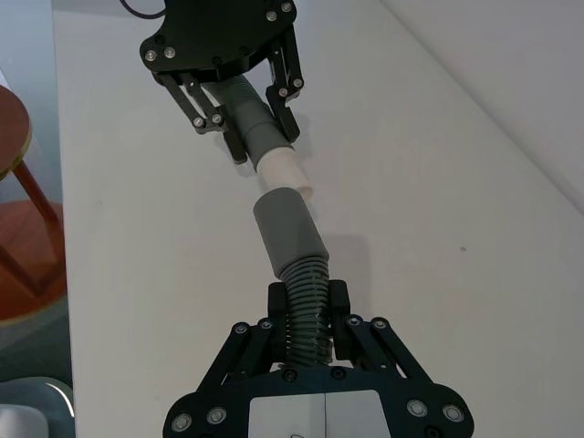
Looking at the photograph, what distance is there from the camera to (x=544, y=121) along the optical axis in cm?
42.4

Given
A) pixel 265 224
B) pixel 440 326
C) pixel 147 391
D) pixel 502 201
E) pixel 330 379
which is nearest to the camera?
pixel 330 379

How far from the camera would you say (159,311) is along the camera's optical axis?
0.262m

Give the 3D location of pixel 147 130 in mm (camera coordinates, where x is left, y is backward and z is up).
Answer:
(152, -370, 92)

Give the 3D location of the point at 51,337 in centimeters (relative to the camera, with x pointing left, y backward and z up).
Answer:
(62.0, -90.9, -30.3)

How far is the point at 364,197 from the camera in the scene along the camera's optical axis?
1.199 ft

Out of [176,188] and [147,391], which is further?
[176,188]

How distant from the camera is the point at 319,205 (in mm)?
356

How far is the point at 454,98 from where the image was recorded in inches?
17.69

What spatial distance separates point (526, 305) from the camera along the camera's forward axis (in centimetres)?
32.3

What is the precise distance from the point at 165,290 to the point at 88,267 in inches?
2.48

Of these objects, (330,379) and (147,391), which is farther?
(147,391)

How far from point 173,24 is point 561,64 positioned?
41.8cm

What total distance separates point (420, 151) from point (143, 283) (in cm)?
31.1

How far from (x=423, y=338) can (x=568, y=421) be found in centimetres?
12.5

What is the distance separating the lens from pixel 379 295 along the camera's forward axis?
312 millimetres

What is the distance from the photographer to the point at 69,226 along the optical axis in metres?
0.298

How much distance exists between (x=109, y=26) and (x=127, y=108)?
16.1 cm

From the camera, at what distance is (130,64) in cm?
42.4

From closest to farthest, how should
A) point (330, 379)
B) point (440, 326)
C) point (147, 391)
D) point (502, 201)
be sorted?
point (330, 379) → point (147, 391) → point (440, 326) → point (502, 201)

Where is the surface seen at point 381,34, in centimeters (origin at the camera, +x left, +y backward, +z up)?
(-12.5, -50.6, 26.3)

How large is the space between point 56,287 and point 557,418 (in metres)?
1.076

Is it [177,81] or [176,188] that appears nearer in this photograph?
[177,81]
